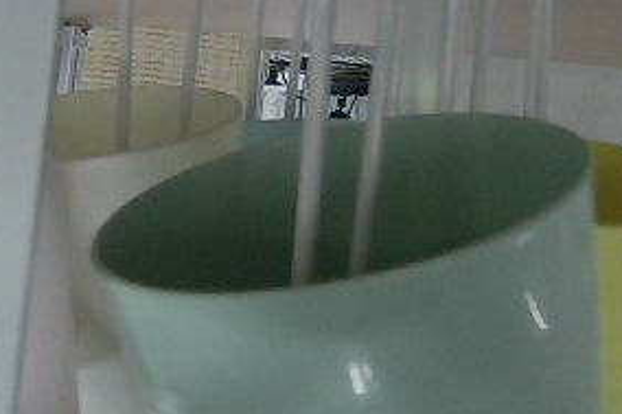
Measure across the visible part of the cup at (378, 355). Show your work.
Actual size ≈ 7.3 cm
Edge pixels: (137, 361), (599, 350)
Size in the image = √((599 - 137)² + (361 - 350)²) = 462 px
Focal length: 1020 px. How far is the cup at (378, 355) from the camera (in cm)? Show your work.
Distance from the camera = focal length · actual size / size in the image = 1020 · 7.3 / 462 = 16.1 cm
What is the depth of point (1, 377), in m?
0.15
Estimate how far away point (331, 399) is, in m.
0.15
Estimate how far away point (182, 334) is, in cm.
15.6
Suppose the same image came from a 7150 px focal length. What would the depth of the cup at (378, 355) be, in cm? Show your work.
Distance from the camera = focal length · actual size / size in the image = 7150 · 7.3 / 462 = 113.0 cm
